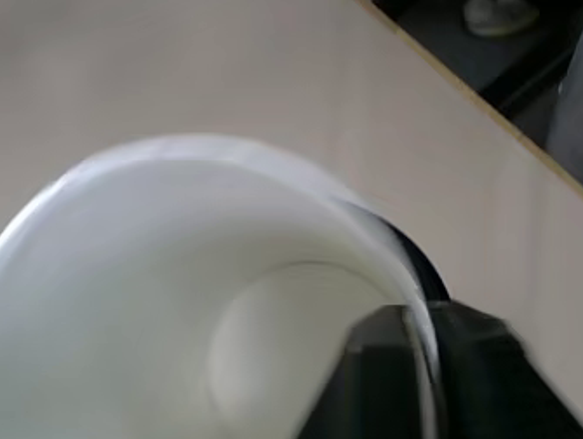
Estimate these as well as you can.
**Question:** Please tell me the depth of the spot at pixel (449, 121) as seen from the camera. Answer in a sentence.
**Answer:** The z-distance from the camera to the spot at pixel (449, 121) is 11 inches.

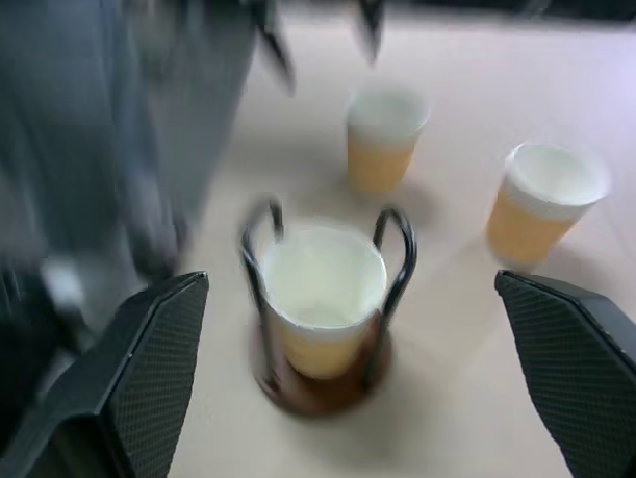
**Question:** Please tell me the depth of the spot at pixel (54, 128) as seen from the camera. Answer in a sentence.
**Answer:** The z-distance from the camera to the spot at pixel (54, 128) is 25 inches.

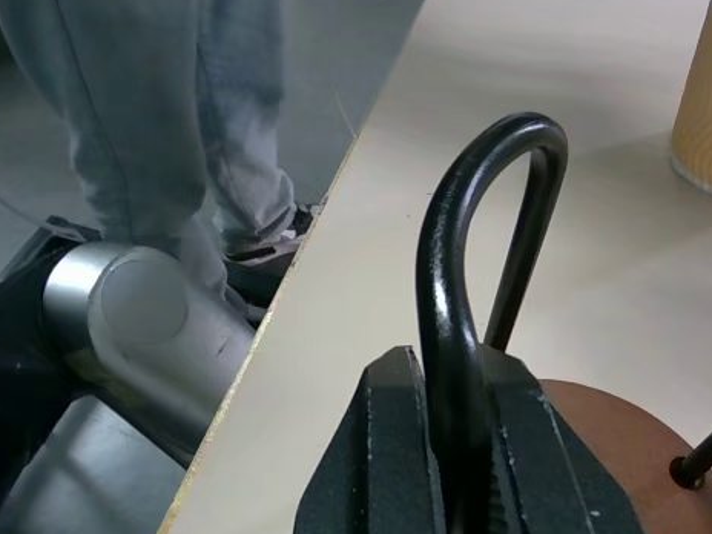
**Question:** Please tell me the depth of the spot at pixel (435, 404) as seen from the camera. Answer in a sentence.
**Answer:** The z-distance from the camera to the spot at pixel (435, 404) is 3 inches.

